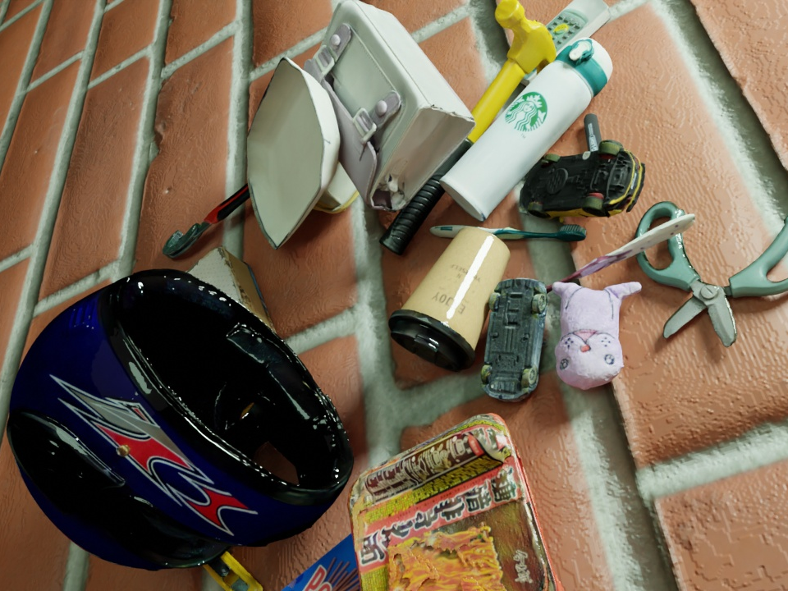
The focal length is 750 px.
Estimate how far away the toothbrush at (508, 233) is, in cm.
80.7
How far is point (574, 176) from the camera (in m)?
0.737
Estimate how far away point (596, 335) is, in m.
0.661
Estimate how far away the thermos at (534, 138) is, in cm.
82.3
